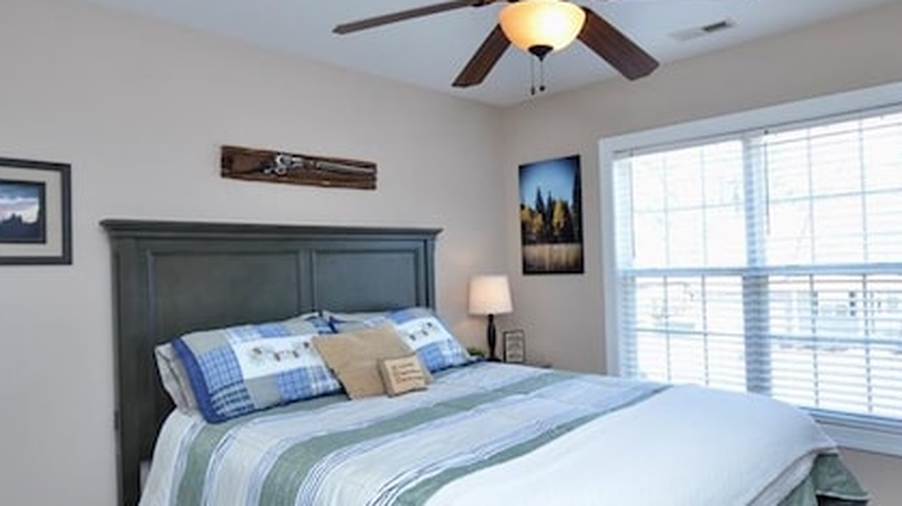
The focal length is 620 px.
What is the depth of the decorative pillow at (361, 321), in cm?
313.0
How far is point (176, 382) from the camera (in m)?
2.530
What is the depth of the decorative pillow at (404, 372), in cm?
271.7
